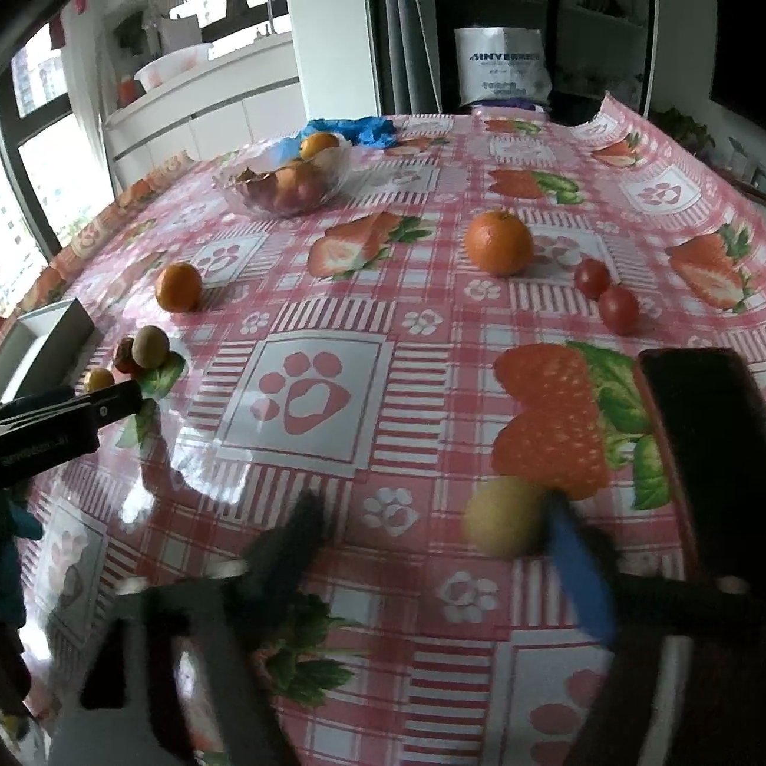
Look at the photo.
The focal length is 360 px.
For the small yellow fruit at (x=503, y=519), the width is 0.025 m.
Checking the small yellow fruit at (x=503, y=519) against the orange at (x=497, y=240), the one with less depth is the small yellow fruit.
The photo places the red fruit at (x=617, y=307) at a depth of 0.154 m.
